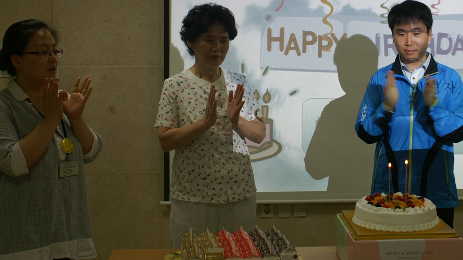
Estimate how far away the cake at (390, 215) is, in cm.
236.0
